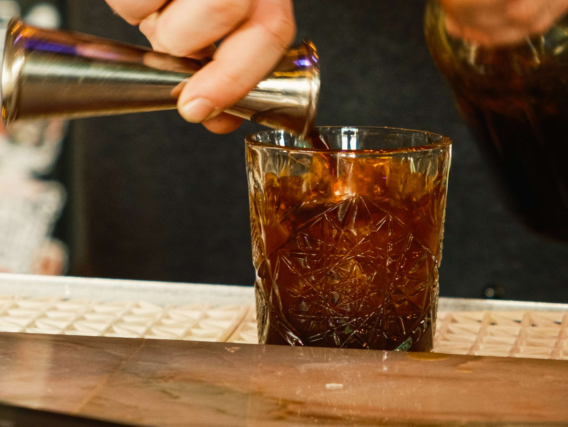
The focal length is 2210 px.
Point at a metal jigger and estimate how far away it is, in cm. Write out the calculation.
Position in the image: (137, 81)
Endpoints: (3, 68), (317, 93)
Size in pixels = √((317 − 3)² + (93 − 68)²) = 315 px
Actual size ≈ 12.6 cm
Depth = focal length × actual size ÷ size in pixels = 2210 × 12.6 ÷ 315 = 88.4 cm
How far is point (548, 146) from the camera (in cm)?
108.0
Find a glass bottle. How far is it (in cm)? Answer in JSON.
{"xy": [549, 109], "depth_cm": 106.0}
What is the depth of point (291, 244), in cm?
93.3
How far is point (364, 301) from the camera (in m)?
0.929
